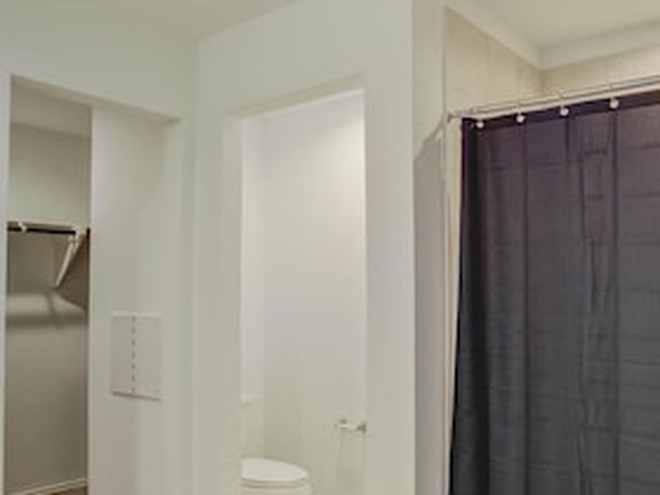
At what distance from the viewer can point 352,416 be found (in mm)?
3572

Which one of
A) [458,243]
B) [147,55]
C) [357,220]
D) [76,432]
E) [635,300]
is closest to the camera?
[635,300]

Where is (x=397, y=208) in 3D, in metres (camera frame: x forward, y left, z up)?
(2.18, -0.23, 0.12)

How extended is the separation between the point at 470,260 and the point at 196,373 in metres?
1.27

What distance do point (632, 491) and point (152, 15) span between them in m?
2.44

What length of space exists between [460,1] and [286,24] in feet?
2.18

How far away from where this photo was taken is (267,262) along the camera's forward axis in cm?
411

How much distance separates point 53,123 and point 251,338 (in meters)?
1.92

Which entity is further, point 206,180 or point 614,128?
point 206,180

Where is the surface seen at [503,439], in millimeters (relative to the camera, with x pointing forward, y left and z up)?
(2097, -585, -657)

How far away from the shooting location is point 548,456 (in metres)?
2.02

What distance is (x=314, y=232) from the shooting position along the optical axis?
152 inches

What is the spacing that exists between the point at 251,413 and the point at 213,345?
1346 mm

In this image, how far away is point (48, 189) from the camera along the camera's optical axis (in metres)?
4.35

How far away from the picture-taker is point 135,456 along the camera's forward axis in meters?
2.86

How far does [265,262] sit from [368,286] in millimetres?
1973

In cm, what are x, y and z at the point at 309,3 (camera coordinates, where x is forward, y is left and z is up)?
(250, 8, 90)

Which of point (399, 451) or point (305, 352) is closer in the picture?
point (399, 451)

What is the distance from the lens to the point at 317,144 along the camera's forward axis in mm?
3895

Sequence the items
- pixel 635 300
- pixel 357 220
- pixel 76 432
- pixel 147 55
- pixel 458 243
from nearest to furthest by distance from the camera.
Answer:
pixel 635 300 < pixel 458 243 < pixel 147 55 < pixel 357 220 < pixel 76 432

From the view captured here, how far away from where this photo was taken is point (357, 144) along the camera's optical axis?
3.69m

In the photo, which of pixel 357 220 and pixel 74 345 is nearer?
pixel 357 220

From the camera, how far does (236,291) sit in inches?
107
